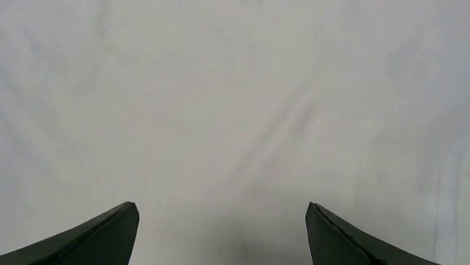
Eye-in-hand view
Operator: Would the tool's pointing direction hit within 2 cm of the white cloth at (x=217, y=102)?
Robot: No
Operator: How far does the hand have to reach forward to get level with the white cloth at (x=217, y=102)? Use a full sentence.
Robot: In the pointing direction, the distance still to close between the jaws and the white cloth at (x=217, y=102) is 118 mm.
